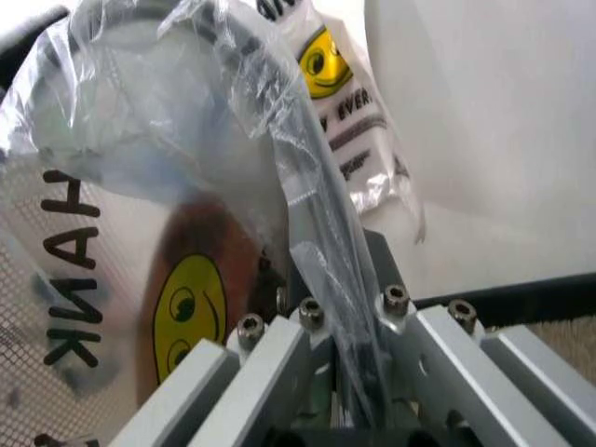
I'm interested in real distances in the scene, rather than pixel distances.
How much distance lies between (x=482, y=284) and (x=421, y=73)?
0.242m

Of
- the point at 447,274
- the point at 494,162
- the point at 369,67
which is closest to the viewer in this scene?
the point at 369,67

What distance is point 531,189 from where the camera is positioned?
0.360 meters

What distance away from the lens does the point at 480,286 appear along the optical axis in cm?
43.3

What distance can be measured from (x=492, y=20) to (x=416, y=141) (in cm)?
12.3

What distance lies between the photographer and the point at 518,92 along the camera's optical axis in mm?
331

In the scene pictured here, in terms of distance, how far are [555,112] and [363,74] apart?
21.8 cm

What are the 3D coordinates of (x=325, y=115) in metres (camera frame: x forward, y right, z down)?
(0.426, 0.043, -0.116)

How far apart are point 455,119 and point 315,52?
0.614 feet

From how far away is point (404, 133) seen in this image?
0.399m

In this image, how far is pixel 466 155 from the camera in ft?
1.239

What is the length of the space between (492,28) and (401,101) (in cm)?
10.6

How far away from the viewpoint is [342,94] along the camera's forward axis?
1.343 feet

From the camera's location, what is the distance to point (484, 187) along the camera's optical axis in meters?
0.382

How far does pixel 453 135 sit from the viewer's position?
37.5 centimetres

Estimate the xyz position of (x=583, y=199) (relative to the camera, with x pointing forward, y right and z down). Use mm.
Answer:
(342, 329, -23)

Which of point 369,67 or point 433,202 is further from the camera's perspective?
point 433,202

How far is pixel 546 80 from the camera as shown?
0.317 meters

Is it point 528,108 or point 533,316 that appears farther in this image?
point 533,316

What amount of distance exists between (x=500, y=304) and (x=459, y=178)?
15.5 centimetres

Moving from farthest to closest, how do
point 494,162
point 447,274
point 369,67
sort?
point 447,274
point 494,162
point 369,67

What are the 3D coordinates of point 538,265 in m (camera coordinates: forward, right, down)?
(0.388, 0.316, 0.038)
